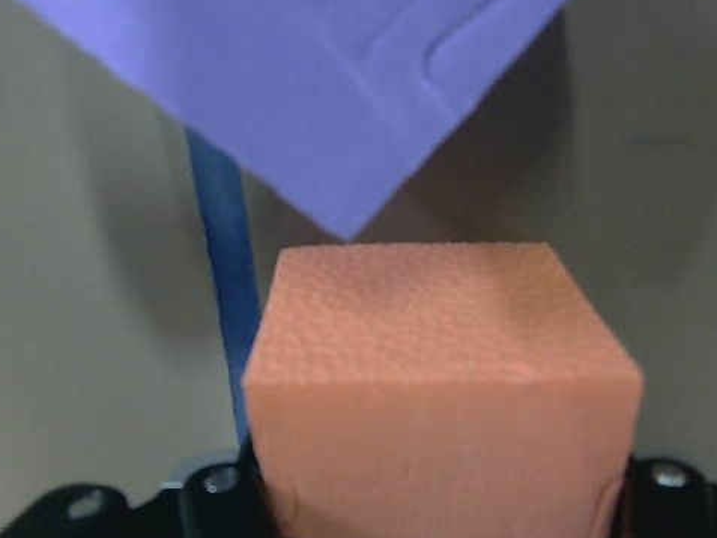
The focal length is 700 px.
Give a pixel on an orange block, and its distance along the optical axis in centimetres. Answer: (444, 408), 10.4 cm
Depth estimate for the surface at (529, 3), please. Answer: 8.4 cm
